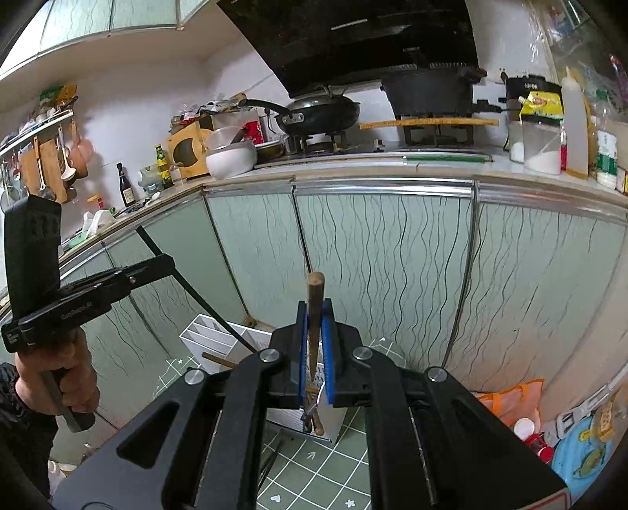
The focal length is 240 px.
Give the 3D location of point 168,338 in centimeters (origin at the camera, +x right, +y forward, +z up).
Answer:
(-57.4, 80.4, -35.1)

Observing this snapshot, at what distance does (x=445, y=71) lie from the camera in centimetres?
43.8

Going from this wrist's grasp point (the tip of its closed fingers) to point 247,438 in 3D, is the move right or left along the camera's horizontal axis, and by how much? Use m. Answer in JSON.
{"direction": "left", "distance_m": 0.017}

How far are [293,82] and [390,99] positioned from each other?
0.572m

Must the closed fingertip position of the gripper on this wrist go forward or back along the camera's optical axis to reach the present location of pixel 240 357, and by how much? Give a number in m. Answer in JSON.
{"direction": "forward", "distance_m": 0.167}

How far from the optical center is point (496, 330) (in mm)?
453

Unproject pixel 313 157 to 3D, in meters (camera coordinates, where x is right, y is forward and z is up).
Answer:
(0.005, 0.676, 0.278)

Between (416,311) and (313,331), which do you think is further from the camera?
(416,311)

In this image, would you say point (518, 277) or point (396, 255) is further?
point (396, 255)

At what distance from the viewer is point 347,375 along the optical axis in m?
0.074

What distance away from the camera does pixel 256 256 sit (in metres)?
0.872

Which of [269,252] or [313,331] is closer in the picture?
[313,331]

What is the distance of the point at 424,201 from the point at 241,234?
63.5cm

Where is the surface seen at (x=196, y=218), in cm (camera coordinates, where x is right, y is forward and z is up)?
(-45.4, 87.5, 13.1)

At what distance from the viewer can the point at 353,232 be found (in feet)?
1.950

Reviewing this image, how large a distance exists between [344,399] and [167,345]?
999 mm

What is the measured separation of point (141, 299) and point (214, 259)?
1.194ft

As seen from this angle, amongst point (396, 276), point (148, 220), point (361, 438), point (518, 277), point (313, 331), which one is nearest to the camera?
point (313, 331)

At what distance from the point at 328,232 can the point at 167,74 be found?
1489mm

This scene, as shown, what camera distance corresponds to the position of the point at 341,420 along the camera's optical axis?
12.43 inches

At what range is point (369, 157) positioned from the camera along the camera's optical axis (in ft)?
1.762

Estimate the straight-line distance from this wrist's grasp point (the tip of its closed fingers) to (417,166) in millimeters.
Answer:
423

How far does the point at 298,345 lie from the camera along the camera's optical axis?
0.088 metres

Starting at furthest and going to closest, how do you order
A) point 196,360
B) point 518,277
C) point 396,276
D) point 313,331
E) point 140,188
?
point 140,188, point 396,276, point 196,360, point 518,277, point 313,331

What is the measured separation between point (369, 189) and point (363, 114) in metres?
0.657

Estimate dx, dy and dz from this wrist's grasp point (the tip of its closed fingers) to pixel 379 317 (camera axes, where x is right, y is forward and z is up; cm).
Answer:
(20.2, 55.1, -16.1)

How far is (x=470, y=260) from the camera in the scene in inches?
17.17
